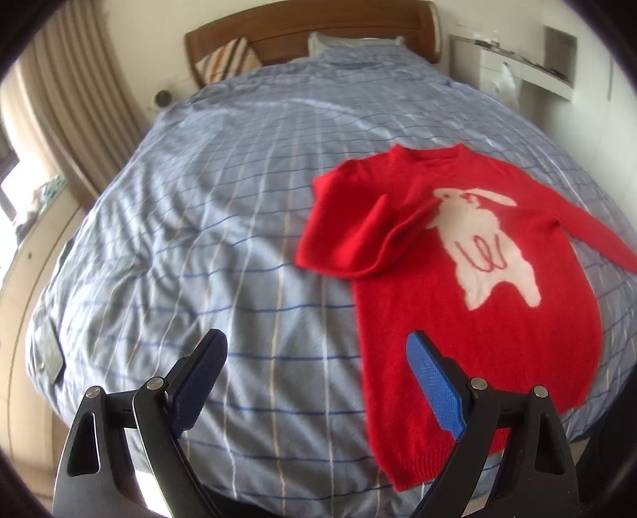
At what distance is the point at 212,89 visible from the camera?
35.69 inches

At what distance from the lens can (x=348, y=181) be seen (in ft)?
1.106

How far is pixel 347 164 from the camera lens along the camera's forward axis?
14.60 inches

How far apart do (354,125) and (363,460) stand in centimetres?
58.9

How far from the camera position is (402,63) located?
3.031ft

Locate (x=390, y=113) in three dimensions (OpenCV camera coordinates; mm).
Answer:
(192, -385, 523)

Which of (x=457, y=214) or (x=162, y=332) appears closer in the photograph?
(x=162, y=332)

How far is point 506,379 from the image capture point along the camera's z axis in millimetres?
158

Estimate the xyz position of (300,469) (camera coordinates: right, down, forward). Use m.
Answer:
(-0.013, 0.182, 0.162)

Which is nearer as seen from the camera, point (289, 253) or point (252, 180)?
point (289, 253)

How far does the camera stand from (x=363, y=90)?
0.716 meters

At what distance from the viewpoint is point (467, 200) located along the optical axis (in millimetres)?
296

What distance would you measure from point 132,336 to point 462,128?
742 millimetres

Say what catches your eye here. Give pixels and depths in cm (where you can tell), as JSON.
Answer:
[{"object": "blue checked bed cover", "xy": [191, 238], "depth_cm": 33.6}, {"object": "wooden headboard", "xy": [318, 28]}, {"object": "small red sweater", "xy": [470, 318], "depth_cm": 19.9}]

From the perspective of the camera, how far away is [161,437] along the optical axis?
0.145 ft

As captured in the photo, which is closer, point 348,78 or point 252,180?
point 252,180

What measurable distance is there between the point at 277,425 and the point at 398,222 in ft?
0.780

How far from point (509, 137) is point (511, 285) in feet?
1.578
